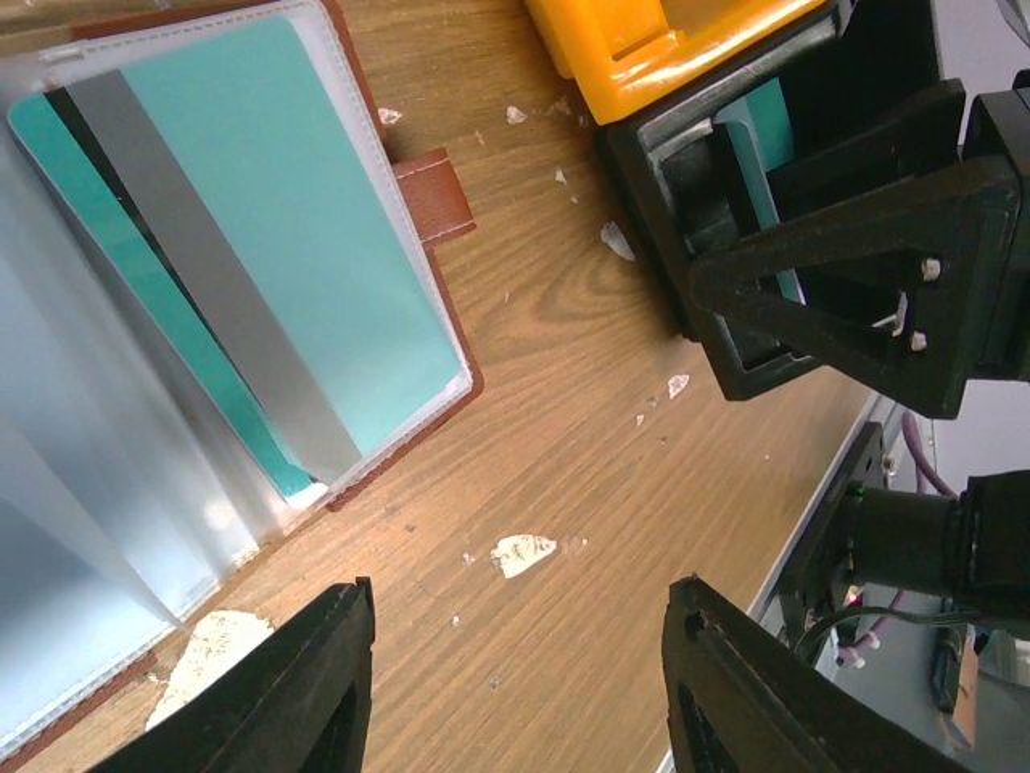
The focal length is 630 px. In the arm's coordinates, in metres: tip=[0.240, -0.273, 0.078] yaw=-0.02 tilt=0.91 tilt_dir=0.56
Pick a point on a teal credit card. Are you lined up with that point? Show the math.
Teal credit card: pixel (274, 226)
Spot straight below the gripper: (291, 548)
Gap right in the image ~ -0.010 m
Gap up in the image ~ 0.069 m
Image right, in the arm's axes = (cos(yaw), sin(yaw)) = (cos(-0.02), sin(-0.02)) = (1.000, -0.020)
Image up, in the arm's axes = (-sin(yaw), cos(yaw)) = (0.020, 1.000)
Move = gap right * image right + gap up * image up = -0.010 * (1.000, -0.020) + 0.069 * (0.020, 1.000) = (-0.009, 0.069) m
Goal = tip + move = (0.240, -0.273) + (-0.009, 0.069) = (0.231, -0.204) m
Distance to move = sqrt((-0.009)**2 + 0.069**2) = 0.070 m
Lined up (within 0.02 m)? 0.070 >= 0.02, so no
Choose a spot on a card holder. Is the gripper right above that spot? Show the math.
Card holder: pixel (420, 190)
Spot straight below the gripper: (291, 548)
Gap right in the image ~ 0.025 m
Gap up in the image ~ 0.084 m
Image right, in the arm's axes = (cos(yaw), sin(yaw)) = (cos(-0.02), sin(-0.02)) = (1.000, -0.020)
Image up, in the arm's axes = (-sin(yaw), cos(yaw)) = (0.020, 1.000)
Move = gap right * image right + gap up * image up = 0.025 * (1.000, -0.020) + 0.084 * (0.020, 1.000) = (0.027, 0.084) m
Goal = tip + move = (0.240, -0.273) + (0.027, 0.084) = (0.267, -0.189) m
Distance to move = sqrt(0.027**2 + 0.084**2) = 0.088 m
Lined up (within 0.02 m)? 0.088 >= 0.02, so no
